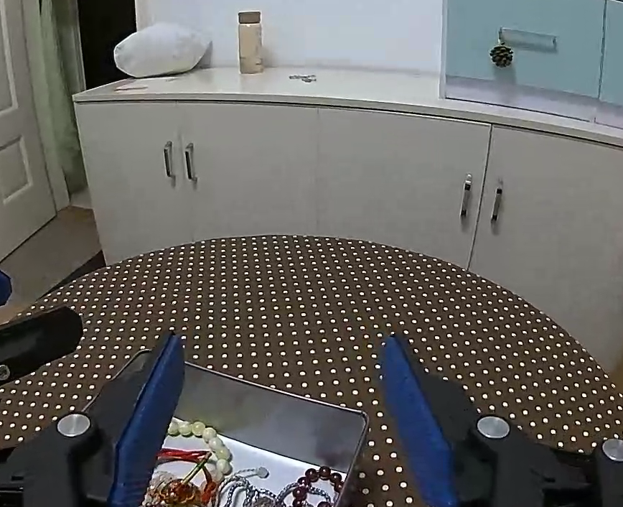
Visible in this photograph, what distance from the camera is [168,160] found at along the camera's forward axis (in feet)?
3.718

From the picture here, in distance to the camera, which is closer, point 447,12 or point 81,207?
point 447,12

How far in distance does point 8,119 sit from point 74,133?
496mm

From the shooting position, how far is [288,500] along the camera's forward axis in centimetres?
23.4

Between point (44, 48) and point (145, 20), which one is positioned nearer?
point (145, 20)

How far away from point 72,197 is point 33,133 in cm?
49.8

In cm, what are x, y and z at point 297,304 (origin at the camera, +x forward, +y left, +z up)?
(40.6, 1.3, -4.7)

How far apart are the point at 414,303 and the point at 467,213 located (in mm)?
603

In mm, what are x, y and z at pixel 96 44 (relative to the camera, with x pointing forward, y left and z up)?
(2038, 1170, 1145)

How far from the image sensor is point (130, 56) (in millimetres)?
1269

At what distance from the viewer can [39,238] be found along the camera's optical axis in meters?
1.949

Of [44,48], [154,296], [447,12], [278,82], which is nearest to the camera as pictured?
[154,296]

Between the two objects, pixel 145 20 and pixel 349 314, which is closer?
pixel 349 314

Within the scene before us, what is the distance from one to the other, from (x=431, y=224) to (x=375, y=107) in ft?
0.948

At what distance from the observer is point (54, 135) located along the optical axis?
2040mm

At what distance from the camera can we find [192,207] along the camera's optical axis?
1184 millimetres

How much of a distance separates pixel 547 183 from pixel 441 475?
929mm

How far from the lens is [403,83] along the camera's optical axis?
111.0 centimetres

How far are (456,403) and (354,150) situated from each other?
0.913 meters

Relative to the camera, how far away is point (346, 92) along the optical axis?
3.238 feet

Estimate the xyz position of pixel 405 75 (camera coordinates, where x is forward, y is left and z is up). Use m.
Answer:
(1.212, -0.281, 0.516)

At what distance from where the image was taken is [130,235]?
1.323 metres

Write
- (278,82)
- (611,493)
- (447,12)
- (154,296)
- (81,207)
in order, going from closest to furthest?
(611,493) < (154,296) < (447,12) < (278,82) < (81,207)
